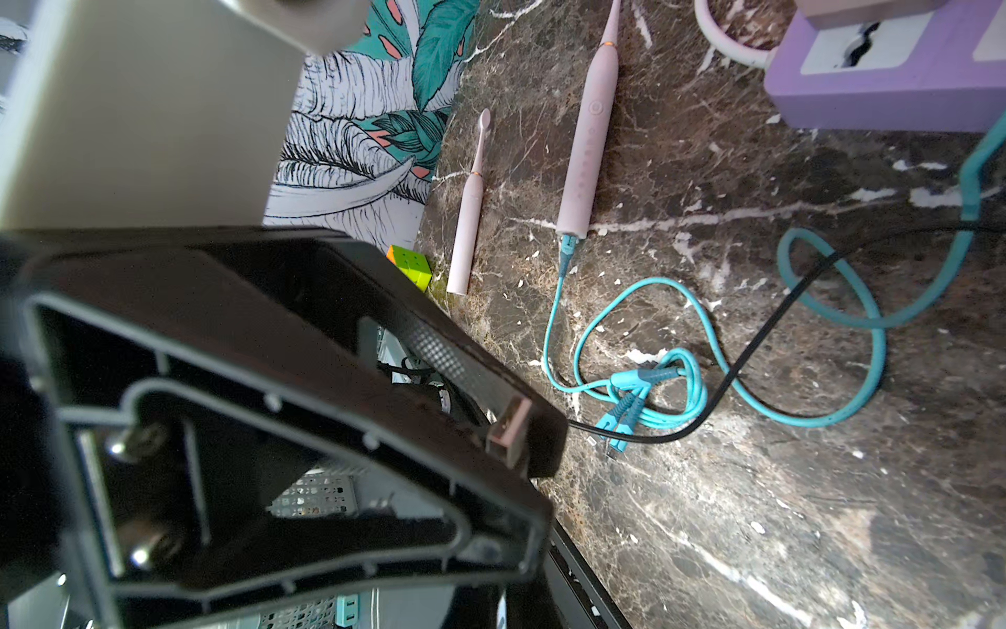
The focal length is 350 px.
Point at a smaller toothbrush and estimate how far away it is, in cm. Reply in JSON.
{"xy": [467, 217], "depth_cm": 40.3}
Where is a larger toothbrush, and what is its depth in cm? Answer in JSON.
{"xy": [591, 125], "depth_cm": 26.2}
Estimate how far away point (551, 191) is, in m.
0.320
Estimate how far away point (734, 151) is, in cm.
19.6
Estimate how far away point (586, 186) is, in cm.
26.3
